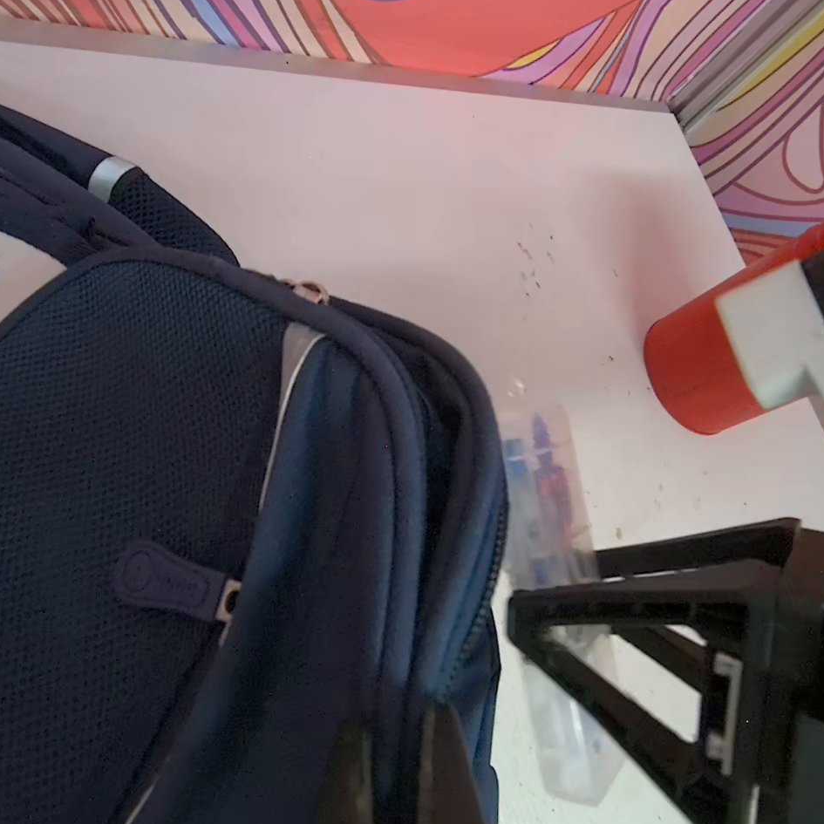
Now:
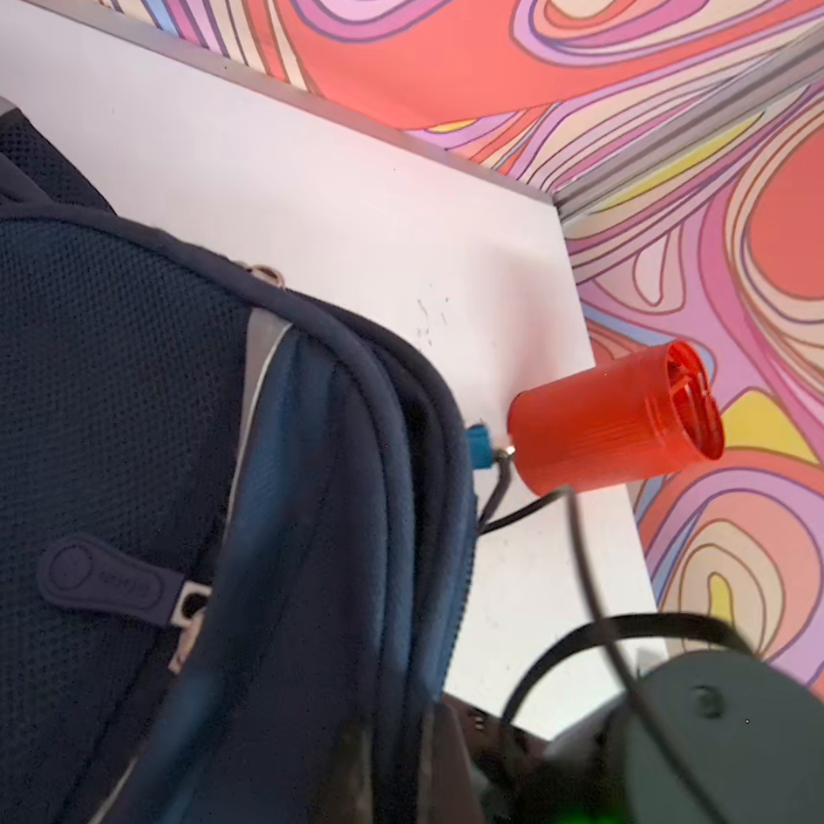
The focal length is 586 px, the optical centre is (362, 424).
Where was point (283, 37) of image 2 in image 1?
[336, 14]
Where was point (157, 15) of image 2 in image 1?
[216, 31]
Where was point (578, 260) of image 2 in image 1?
[711, 166]
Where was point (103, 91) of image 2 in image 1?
[176, 112]
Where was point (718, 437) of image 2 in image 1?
out of view
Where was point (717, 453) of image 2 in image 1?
out of view
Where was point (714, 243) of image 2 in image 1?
out of view
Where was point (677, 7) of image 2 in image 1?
out of view
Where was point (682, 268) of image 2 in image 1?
out of view
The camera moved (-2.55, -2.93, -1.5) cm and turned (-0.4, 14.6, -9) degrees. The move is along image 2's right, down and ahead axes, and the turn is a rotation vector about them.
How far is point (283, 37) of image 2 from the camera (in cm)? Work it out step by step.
Match in image 1: (336, 14)
Lens distortion: small, but non-square pixels can throw off triangulation
Depth by eye ≈ 47.1 cm
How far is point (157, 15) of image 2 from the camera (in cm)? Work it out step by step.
Match in image 1: (216, 31)
Lens distortion: small, but non-square pixels can throw off triangulation
Depth by eye ≈ 42.7 cm
